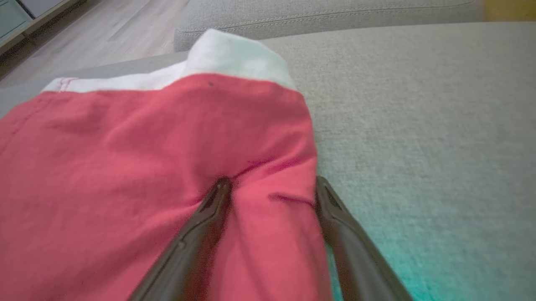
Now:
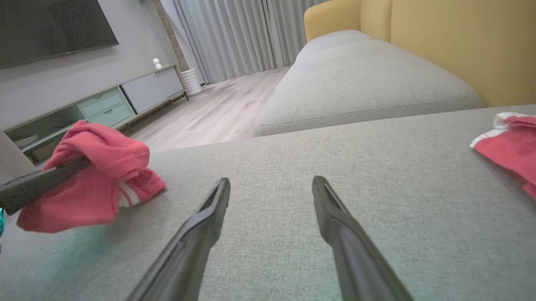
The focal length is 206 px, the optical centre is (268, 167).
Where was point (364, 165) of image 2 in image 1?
[323, 127]
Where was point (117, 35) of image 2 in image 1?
out of view
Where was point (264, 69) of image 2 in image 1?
out of view
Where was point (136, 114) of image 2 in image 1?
[34, 19]
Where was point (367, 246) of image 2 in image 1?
on the gripper
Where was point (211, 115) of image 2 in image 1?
[139, 18]
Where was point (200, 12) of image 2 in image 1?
out of view
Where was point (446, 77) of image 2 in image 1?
out of view
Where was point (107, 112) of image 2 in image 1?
out of view
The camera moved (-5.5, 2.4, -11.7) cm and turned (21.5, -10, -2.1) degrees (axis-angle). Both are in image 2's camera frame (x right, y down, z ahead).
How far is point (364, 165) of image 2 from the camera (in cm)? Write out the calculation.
Same point in image 1: (323, 127)
Lens distortion: small
With the camera's turn undone = (323, 127) rotated by (-21.5, 10, 2.1) degrees = (364, 208)
Shift in y = 208 − 165 = 43 px
Pixels from centre = 208 − 167 = 41 px
Depth = (focal length × move down − pixels from centre × move ahead) ÷ shift = (206 × 2.4 − 41 × (-11.7)) ÷ 43 = (494.4 − (-479.7)) ÷ 43 = 974.1 ÷ 43 = 22.7 cm
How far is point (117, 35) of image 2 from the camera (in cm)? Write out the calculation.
Same point in image 1: out of view, so can't triangulate
Estimated depth ≈ 231.2 cm
